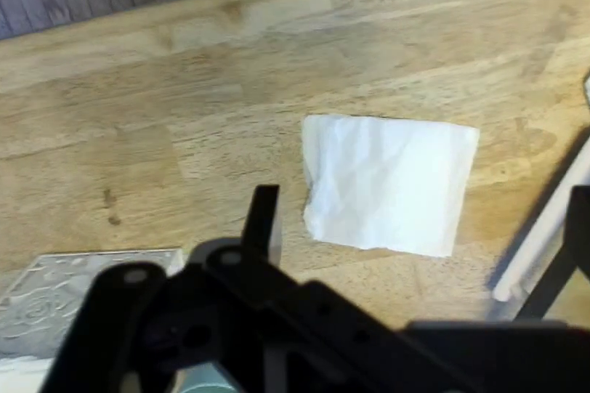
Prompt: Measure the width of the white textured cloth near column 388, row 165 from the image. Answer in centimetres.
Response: 15.8

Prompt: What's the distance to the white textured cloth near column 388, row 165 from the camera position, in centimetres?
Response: 52.1

